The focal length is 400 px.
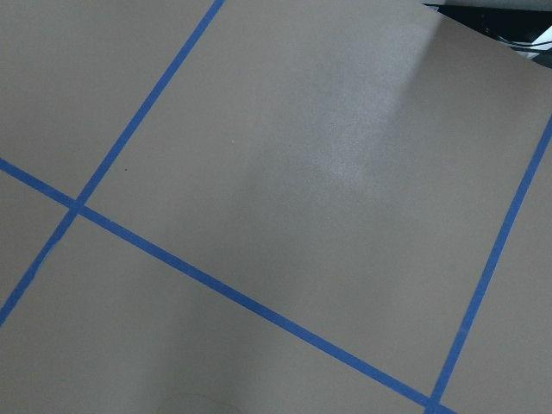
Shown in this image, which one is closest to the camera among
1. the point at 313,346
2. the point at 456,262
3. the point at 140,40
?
the point at 313,346

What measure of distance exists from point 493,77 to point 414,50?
0.320 ft

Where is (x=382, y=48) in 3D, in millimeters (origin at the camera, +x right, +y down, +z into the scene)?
(124, -183, 463)

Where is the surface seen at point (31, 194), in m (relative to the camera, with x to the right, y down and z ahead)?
(-0.249, -0.011, 0.404)

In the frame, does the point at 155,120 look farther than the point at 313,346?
Yes

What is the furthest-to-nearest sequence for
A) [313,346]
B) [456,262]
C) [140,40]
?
[140,40] → [456,262] → [313,346]

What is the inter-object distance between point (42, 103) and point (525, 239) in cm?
53.6

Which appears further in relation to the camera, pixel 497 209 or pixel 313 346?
pixel 497 209

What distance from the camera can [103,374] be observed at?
0.374 meters

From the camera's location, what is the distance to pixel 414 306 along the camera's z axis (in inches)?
15.90

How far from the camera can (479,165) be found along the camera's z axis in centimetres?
44.0

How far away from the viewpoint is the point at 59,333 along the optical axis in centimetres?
38.0

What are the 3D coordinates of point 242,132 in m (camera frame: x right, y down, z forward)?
(-0.036, -0.079, 0.431)

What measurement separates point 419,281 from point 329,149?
6.59 inches

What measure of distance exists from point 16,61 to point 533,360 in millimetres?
628

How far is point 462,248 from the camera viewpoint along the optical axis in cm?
41.9

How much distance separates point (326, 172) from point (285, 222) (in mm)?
70

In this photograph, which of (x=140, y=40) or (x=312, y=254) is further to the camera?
(x=140, y=40)

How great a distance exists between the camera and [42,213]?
0.401m

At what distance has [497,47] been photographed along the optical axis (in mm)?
473

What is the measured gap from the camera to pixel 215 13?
459 millimetres

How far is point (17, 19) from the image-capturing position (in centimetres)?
44.2

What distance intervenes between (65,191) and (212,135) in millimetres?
161
